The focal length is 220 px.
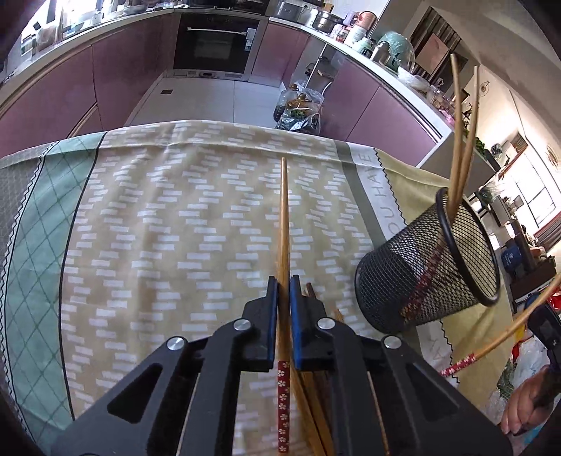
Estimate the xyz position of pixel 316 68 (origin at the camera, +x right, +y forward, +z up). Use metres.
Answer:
(0.262, 1.291, 1.198)

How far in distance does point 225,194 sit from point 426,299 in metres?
0.169

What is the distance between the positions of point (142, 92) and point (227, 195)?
1.781 metres

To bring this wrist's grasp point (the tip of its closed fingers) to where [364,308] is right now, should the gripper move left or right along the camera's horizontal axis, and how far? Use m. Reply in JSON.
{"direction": "right", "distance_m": 0.066}

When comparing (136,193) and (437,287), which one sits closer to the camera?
(437,287)

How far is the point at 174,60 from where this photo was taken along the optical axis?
1.448 m

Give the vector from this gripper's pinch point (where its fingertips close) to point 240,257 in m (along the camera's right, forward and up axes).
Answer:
(-0.029, 0.019, 0.013)

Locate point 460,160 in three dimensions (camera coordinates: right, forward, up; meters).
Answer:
(0.121, 0.103, 0.045)

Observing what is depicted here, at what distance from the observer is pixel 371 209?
0.226m

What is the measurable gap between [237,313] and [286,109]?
55.95 inches

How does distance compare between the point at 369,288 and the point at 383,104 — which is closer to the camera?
the point at 369,288

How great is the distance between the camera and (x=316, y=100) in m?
1.328

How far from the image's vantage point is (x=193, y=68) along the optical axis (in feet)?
5.284

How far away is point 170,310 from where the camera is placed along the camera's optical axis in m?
0.115

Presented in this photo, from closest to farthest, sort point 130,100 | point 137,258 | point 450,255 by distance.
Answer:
point 450,255
point 137,258
point 130,100

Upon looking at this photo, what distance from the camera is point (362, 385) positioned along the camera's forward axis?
4.7cm

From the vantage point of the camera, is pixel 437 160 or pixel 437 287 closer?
pixel 437 287

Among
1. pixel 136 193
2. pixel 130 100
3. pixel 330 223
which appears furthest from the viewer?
pixel 130 100

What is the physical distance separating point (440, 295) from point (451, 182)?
0.074 meters

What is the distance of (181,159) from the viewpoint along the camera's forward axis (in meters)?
0.173

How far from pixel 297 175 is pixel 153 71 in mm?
2045

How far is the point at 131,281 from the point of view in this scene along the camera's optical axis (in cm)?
11.3

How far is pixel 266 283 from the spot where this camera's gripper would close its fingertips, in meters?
0.019

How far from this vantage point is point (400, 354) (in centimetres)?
5.7

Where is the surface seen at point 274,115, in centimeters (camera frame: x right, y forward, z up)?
(-6.5, 159.4, 91.1)

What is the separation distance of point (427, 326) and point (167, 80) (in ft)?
8.010

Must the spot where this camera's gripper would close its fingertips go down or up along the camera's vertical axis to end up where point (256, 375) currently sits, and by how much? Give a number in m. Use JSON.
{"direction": "down", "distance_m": 0.057}
